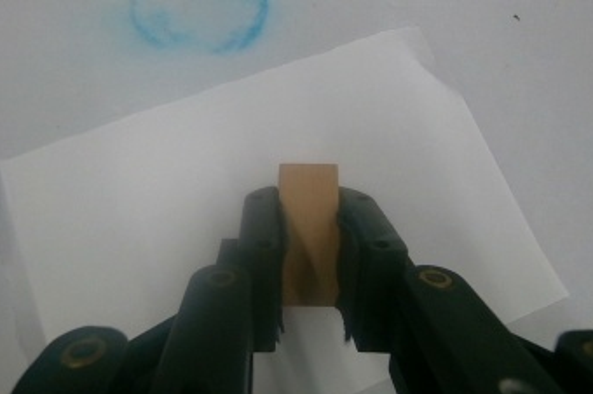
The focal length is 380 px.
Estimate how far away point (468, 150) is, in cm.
12.4
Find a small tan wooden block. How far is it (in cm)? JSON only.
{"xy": [307, 229], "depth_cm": 9.1}
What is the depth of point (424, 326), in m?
0.062
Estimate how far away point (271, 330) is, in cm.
7.8
